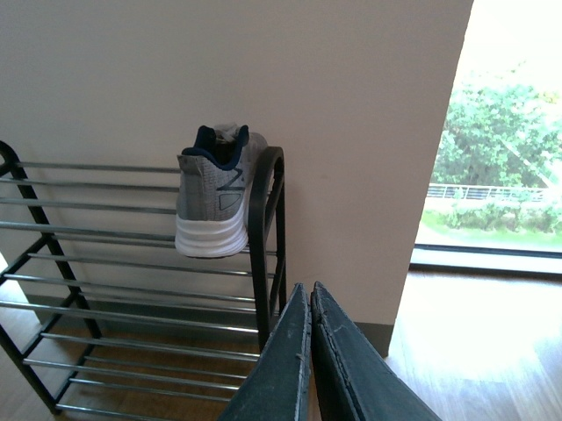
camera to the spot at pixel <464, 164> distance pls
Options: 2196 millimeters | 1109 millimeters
1109 millimeters
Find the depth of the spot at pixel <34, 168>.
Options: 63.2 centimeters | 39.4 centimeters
63.2 centimeters
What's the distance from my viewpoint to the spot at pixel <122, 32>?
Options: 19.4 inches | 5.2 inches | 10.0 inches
19.4 inches
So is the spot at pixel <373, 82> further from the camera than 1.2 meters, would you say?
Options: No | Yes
No
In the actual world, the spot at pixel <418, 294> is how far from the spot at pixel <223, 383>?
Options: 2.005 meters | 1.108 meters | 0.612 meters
0.612 meters
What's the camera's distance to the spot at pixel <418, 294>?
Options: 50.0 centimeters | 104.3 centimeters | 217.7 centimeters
104.3 centimeters
